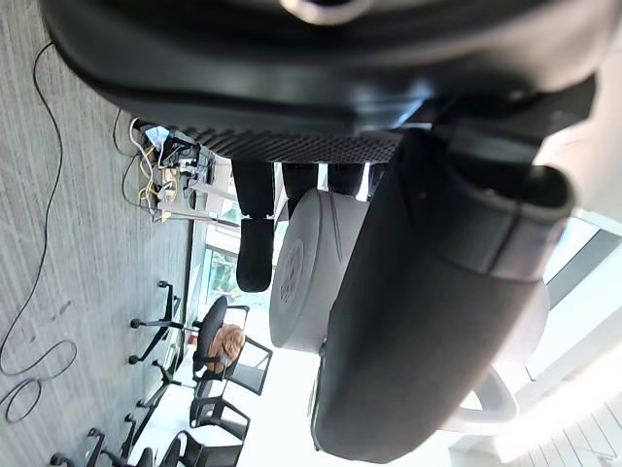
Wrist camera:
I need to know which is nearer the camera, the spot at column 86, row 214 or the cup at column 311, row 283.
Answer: the cup at column 311, row 283
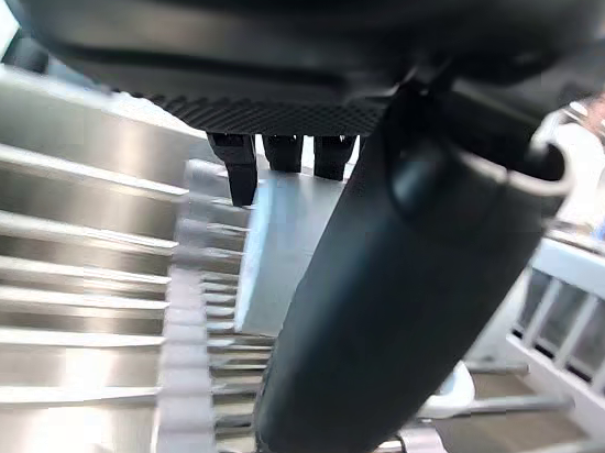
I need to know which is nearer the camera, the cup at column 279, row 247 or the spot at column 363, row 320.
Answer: the spot at column 363, row 320
